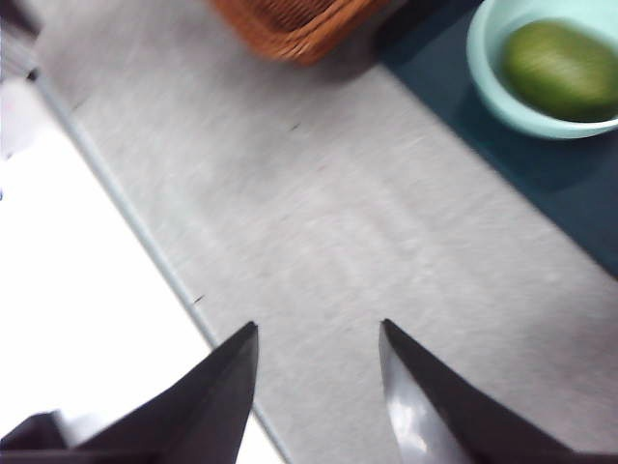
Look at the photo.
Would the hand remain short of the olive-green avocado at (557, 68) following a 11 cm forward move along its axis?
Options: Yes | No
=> Yes
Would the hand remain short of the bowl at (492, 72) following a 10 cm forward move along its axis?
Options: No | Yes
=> Yes
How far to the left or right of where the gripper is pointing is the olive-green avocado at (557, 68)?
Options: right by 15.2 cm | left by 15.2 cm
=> right by 15.2 cm
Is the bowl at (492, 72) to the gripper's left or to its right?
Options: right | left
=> right
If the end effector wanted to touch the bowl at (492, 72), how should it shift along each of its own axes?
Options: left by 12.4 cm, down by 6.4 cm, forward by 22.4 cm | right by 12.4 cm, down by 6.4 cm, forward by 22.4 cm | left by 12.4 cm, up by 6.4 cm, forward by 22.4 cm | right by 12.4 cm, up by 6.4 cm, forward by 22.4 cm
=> right by 12.4 cm, up by 6.4 cm, forward by 22.4 cm
